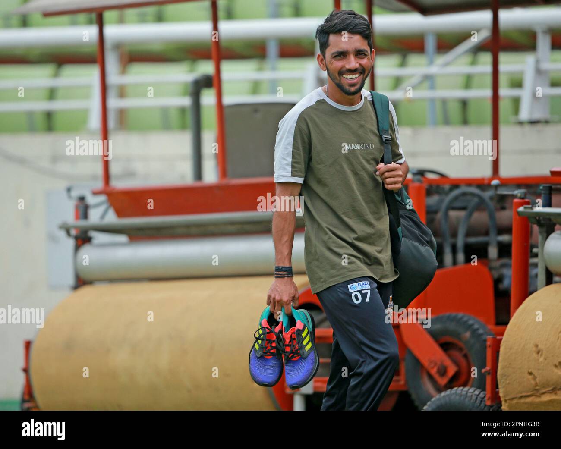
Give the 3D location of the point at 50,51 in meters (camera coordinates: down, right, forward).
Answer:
(-2.24, -2.97, 25.69)

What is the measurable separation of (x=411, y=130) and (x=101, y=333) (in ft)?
22.6

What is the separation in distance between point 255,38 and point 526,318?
43.4ft

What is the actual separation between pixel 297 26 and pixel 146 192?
8.11 meters

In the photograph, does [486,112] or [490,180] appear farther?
[486,112]

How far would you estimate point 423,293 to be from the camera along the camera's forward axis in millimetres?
12148

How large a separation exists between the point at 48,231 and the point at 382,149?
12.2m

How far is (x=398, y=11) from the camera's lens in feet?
48.9

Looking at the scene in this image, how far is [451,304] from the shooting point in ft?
40.9

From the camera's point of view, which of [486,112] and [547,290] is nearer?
[547,290]

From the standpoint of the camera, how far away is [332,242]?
8.23m

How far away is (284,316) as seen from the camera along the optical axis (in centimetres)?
835

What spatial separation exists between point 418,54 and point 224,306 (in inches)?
464

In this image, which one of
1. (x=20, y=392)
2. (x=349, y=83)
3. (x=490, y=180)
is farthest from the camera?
(x=20, y=392)

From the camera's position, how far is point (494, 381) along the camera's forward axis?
10.0 m

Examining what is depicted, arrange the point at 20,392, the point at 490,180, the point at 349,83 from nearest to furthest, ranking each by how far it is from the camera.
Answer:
1. the point at 349,83
2. the point at 490,180
3. the point at 20,392

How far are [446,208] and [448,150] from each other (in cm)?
703

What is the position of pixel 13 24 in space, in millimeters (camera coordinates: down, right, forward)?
(-2635, -3525, 26203)

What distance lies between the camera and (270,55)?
22266 mm

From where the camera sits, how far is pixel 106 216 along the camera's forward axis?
20016 mm

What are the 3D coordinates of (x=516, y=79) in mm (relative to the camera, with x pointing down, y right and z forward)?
(-1661, 2702, 22766)

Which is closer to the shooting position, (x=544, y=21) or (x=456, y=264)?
(x=456, y=264)

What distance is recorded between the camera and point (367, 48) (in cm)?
830
